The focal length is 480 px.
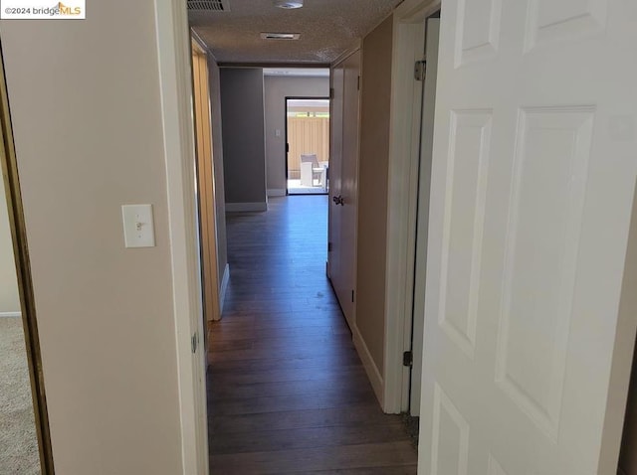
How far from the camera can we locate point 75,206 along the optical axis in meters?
1.28

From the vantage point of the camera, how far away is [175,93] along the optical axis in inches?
48.8

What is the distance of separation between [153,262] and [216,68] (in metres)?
3.34

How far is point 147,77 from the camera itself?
123 centimetres

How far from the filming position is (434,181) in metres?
1.30

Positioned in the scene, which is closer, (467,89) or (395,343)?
(467,89)

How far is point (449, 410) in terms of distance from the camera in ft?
4.15

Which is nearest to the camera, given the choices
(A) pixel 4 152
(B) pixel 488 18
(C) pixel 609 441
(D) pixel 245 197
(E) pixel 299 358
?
(C) pixel 609 441

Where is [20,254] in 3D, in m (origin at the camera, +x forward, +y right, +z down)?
(1.31, -0.81, 0.05)

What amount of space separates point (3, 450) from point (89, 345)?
3.53 ft

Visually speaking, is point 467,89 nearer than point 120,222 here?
Yes

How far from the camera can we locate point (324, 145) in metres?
14.0

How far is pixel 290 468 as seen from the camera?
217 centimetres

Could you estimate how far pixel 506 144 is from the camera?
938 millimetres

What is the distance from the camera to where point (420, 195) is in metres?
2.39

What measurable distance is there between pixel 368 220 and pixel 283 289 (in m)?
1.79

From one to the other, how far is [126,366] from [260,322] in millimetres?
2401

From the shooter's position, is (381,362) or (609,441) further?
(381,362)

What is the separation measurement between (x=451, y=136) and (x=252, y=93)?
7354 millimetres

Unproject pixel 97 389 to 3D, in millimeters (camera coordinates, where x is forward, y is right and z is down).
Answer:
(1401, -644, 441)

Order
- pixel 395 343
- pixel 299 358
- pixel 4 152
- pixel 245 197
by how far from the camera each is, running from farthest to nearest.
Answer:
pixel 245 197 > pixel 299 358 > pixel 395 343 > pixel 4 152

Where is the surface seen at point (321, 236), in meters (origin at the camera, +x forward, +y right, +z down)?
(6.69, 0.05, -0.02)

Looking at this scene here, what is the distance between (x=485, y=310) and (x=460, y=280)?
13 centimetres
